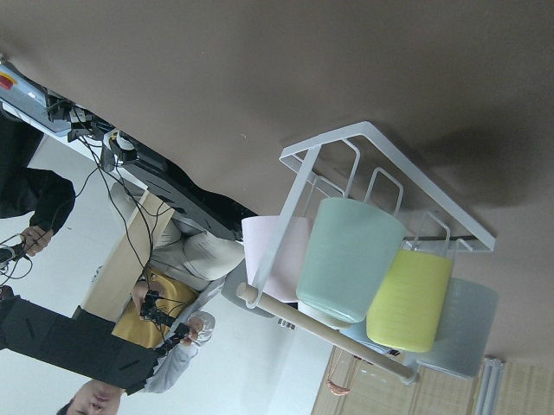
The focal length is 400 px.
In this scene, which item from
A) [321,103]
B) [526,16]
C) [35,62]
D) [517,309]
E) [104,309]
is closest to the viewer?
[526,16]

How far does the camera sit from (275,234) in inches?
14.31

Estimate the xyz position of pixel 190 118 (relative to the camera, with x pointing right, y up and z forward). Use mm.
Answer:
(-103, 109, 479)

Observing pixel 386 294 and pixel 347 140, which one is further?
pixel 347 140

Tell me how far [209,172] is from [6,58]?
308 millimetres

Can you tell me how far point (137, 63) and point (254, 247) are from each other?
225 mm

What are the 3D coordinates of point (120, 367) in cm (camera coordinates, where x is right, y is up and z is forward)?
(-44.1, -44.3, 113.3)

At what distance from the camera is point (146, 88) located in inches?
17.87

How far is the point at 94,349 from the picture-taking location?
3.604ft

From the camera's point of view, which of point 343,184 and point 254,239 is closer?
point 254,239

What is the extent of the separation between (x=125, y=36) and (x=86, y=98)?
8.04 inches

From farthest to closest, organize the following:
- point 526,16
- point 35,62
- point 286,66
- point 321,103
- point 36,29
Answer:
1. point 35,62
2. point 36,29
3. point 321,103
4. point 286,66
5. point 526,16

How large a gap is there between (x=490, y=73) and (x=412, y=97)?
5.8 centimetres

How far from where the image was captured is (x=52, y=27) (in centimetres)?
41.7

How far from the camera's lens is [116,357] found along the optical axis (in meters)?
1.13

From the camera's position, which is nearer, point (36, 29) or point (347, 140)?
point (347, 140)

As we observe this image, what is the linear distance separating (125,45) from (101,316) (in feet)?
3.03

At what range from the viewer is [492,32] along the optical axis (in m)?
0.23

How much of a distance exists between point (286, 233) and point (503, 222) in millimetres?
220

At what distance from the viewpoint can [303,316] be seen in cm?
36.7

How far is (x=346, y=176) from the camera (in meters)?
0.45

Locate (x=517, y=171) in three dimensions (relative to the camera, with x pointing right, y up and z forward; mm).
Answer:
(196, 31, 329)

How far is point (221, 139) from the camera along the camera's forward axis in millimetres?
495
